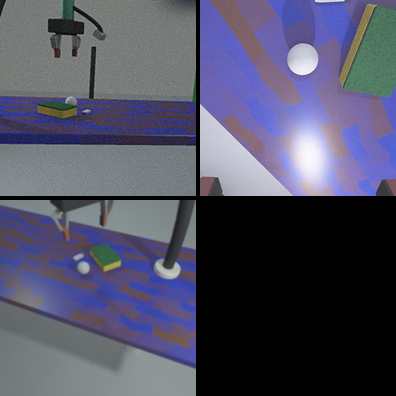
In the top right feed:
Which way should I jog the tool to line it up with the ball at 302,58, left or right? From what I can see, right.
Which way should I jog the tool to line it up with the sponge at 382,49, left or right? From what I can see, right.
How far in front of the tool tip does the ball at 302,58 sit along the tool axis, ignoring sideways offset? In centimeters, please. The ball at 302,58 is 14.1 centimeters ahead.
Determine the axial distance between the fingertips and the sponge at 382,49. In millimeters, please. Approximately 149 millimeters.
